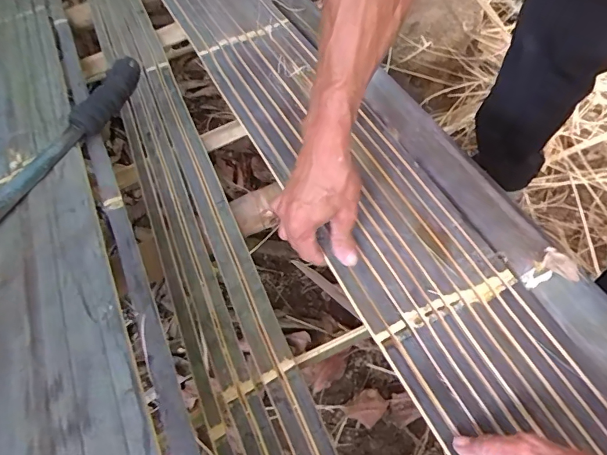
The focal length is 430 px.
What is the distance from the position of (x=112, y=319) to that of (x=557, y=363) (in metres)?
0.408

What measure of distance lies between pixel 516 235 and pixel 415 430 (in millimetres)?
390

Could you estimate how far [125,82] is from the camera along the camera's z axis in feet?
1.813

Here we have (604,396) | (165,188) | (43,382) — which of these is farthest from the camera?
(165,188)

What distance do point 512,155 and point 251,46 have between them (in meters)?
0.469

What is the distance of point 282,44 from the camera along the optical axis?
2.193 feet

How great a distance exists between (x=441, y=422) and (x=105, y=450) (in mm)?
281

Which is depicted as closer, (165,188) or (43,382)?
(43,382)

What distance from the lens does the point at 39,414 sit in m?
0.315

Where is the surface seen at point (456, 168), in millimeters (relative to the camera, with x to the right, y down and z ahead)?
(181, -71, 521)

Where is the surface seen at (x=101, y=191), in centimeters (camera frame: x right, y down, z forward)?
(-22.1, -4.0, 46.0)

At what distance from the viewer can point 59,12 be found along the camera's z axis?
785mm

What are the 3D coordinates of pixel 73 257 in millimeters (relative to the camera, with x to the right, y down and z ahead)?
(-218, 28, 399)

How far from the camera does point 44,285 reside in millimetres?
389

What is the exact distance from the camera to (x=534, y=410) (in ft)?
1.307

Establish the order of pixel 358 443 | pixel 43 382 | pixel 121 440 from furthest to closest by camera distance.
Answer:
1. pixel 358 443
2. pixel 43 382
3. pixel 121 440

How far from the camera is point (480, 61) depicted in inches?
38.64

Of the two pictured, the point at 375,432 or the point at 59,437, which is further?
the point at 375,432

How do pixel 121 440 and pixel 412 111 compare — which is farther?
pixel 412 111

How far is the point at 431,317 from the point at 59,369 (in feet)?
1.120

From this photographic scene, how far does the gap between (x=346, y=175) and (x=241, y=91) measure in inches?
11.10

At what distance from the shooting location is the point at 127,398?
31.3cm

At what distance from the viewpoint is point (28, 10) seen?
2.581ft
